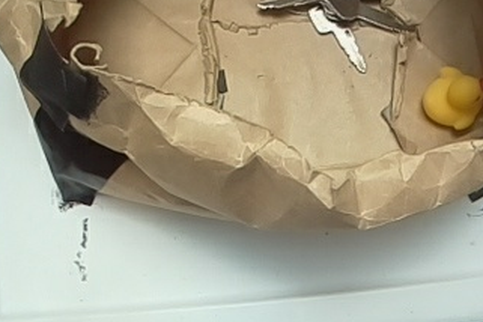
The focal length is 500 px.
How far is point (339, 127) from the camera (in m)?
0.307
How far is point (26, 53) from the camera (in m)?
0.211
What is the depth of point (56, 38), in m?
0.220
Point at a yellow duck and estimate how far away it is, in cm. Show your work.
Position in the image: (455, 97)
Edge pixels: (429, 87), (479, 112)
Apparent size = sqrt((479 - 429)^2 + (112 - 87)^2) = 56 px
Actual size: about 3.3 cm
Distance from the camera = focal length * actual size / apparent size = 500 * 3.3 / 56 = 29.5 cm
